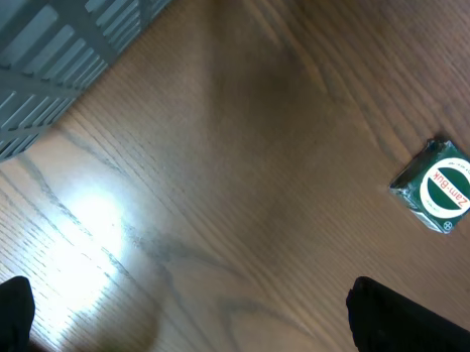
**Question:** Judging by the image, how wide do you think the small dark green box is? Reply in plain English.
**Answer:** To grasp the small dark green box, the gripper must open about 67 millimeters.

